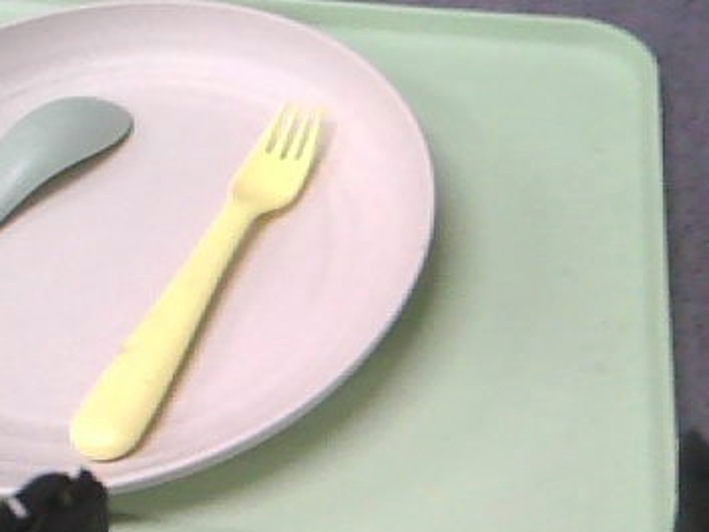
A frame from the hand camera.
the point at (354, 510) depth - 29 centimetres
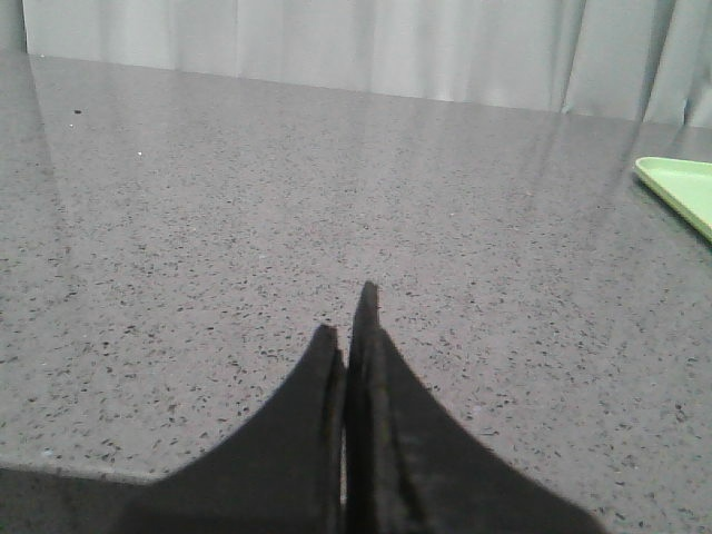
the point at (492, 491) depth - 6 centimetres
